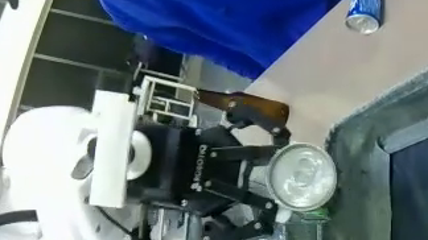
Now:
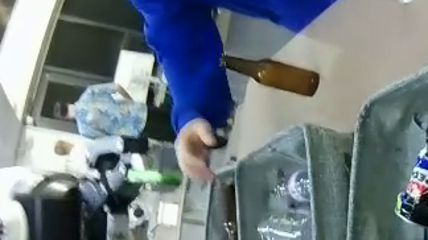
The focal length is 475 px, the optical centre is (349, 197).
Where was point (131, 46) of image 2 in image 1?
[106, 86]
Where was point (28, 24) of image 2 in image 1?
[4, 63]
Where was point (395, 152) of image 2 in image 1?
[360, 174]
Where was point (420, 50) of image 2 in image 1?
[381, 78]
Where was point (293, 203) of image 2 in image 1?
hidden
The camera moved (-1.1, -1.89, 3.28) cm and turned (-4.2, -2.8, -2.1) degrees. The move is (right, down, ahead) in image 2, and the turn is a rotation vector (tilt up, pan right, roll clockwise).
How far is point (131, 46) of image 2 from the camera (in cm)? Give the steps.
Match in image 1: (106, 86)
Lens distortion: too large to triangulate
Estimated depth ≈ 573.3 cm
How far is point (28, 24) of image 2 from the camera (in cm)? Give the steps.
Match in image 1: (4, 63)
Lens distortion: too large to triangulate
Estimated depth ≈ 470.5 cm
